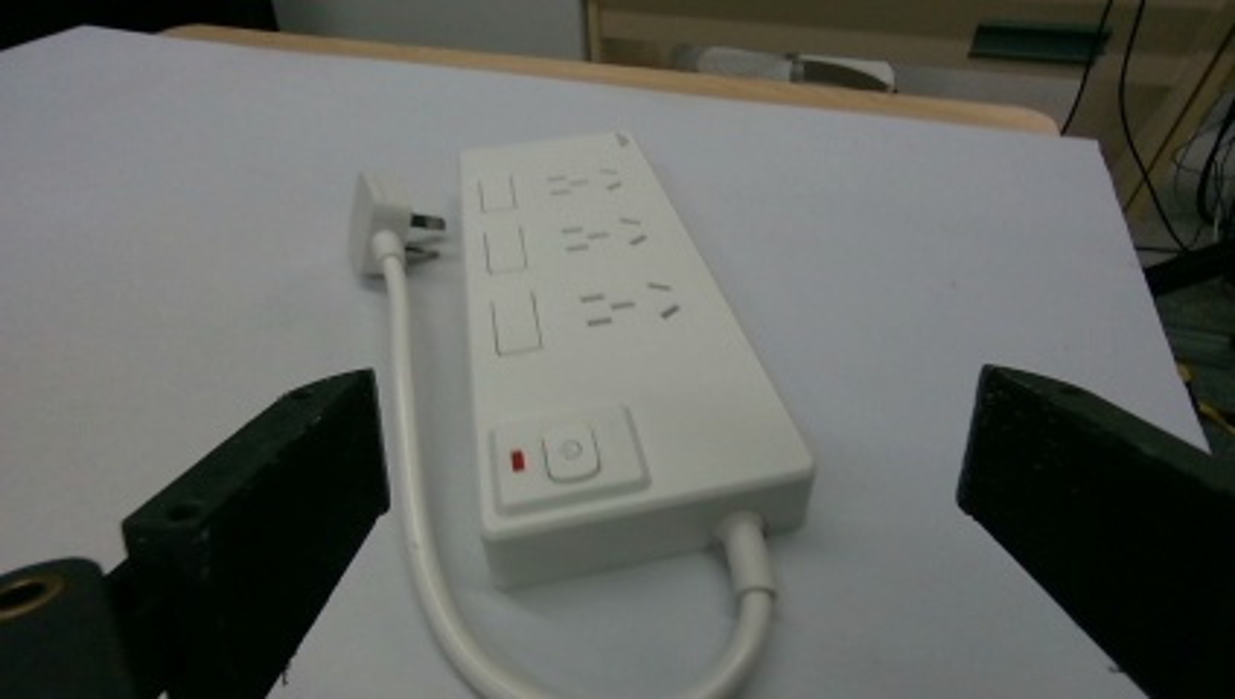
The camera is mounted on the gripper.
**Question:** Suppose someone at the camera is told the power strip at pixel [627, 350] is leftward of the plug at pixel [380, 222]. Were they told the truth?
**Answer:** no

**Question:** Always grabbing the rightmost remaining item in view, which of the plug at pixel [380, 222] or the power strip at pixel [627, 350] gets picked second?
**Answer:** the plug

